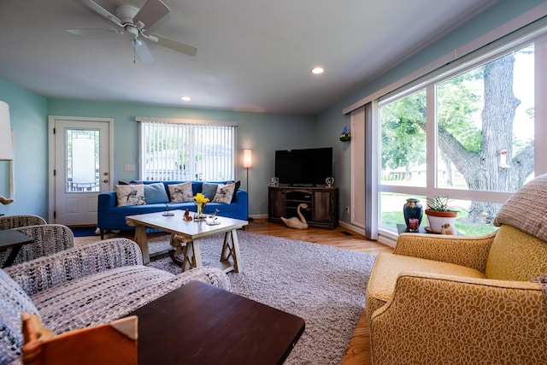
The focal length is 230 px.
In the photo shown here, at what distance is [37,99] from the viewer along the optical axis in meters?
3.80

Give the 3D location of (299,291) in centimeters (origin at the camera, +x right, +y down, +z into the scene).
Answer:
(20, 86, 180)

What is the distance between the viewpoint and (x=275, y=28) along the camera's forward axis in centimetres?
211

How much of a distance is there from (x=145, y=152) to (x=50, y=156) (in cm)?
149

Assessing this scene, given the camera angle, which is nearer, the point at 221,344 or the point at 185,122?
the point at 221,344

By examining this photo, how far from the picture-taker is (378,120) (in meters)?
3.27

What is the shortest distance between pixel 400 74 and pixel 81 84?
4.41 metres

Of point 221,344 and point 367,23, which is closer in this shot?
point 221,344

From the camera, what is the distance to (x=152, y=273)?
117 cm

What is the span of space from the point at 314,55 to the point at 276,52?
1.42 feet

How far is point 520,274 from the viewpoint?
0.90 meters

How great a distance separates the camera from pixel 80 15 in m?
1.94

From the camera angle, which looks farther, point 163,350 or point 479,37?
point 479,37

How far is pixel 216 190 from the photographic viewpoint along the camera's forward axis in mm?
4180

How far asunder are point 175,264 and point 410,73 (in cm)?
333

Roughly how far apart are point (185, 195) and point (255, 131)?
6.59 ft

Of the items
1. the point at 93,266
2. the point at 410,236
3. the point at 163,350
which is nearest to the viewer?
the point at 163,350

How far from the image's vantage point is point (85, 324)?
0.70 metres

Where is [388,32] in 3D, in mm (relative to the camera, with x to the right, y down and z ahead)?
(1085, -1420, 2176)

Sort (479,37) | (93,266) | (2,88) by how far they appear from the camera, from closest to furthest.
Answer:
(93,266)
(479,37)
(2,88)

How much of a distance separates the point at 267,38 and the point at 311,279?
232 centimetres

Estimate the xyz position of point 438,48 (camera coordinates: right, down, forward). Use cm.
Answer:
(166, -135, 231)

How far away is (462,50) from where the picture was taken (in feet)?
6.70
